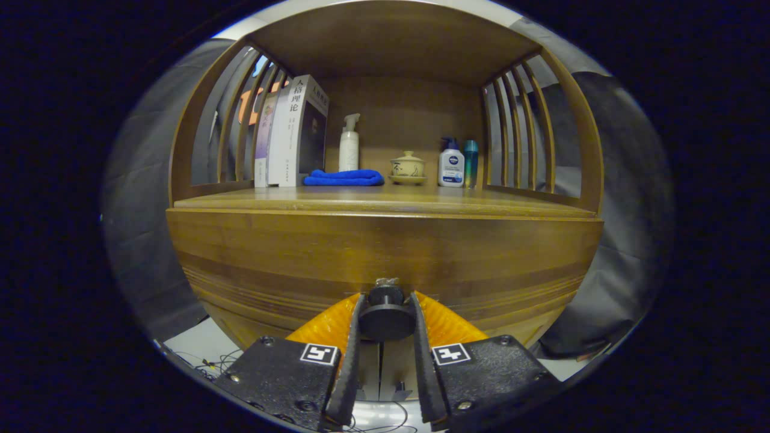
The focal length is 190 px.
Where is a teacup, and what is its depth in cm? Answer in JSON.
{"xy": [408, 165], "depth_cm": 48.7}
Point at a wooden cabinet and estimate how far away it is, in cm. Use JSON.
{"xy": [385, 252], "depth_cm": 14.0}
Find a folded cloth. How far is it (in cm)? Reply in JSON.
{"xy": [344, 177], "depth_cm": 43.7}
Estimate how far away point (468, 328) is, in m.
0.085
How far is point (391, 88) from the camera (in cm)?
47.9
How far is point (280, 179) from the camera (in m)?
0.350
